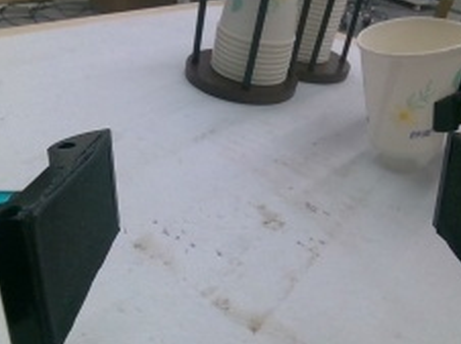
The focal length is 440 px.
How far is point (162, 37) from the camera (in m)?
0.497
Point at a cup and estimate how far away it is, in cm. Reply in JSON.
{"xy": [425, 62], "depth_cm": 28.0}
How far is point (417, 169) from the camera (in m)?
0.336
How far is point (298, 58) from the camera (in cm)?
46.3
